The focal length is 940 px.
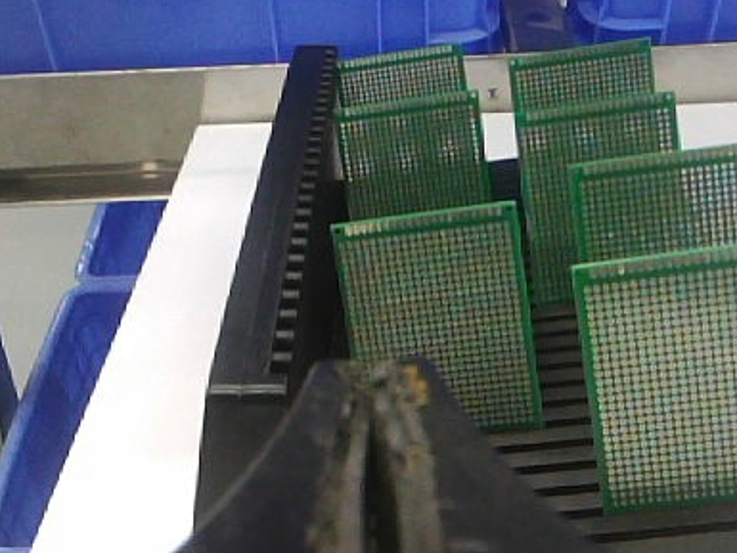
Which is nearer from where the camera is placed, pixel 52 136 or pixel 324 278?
pixel 324 278

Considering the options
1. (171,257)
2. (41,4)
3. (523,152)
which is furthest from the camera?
(41,4)

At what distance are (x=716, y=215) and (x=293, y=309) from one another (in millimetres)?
147

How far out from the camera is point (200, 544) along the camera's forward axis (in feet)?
0.257

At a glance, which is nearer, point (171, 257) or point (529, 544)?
point (529, 544)

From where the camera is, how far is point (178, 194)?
0.518m

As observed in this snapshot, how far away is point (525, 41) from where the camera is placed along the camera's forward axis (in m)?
0.579

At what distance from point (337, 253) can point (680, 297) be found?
10.6 cm

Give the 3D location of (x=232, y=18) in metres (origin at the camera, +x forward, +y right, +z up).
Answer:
(0.557, -0.082, 0.156)

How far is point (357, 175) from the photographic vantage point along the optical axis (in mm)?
391

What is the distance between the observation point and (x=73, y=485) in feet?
1.143

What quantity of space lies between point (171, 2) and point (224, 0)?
0.105 ft

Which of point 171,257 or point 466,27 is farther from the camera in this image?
point 466,27

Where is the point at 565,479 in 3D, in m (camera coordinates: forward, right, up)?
(0.297, 0.061, -0.063)

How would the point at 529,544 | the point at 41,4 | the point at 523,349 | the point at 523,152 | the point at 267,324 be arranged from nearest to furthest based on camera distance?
the point at 529,544 < the point at 267,324 < the point at 523,349 < the point at 523,152 < the point at 41,4

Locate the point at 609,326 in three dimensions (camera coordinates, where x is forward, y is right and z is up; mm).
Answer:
(268, 68, -14)

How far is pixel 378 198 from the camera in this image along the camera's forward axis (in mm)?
393

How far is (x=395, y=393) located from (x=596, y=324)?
0.166m

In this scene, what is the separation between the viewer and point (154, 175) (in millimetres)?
620

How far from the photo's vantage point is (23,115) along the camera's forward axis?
0.588 m

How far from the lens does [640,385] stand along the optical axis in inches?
10.78

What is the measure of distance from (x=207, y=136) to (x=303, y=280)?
0.317 metres

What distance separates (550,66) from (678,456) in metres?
0.184
